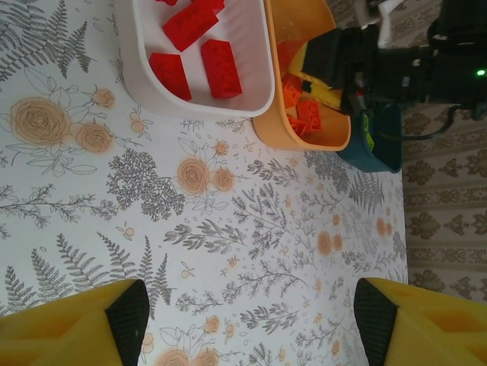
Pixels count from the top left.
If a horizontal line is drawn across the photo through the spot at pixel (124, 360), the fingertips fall above it.
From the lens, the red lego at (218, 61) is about 34.4 cm away.
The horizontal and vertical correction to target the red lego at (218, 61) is 3.5 cm left and 4.9 cm up.
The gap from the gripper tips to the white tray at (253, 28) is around 34.0 cm.
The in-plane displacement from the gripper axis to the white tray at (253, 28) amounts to 0.5 cm right and 8.4 cm up.
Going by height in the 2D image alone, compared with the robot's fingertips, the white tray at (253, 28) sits higher.
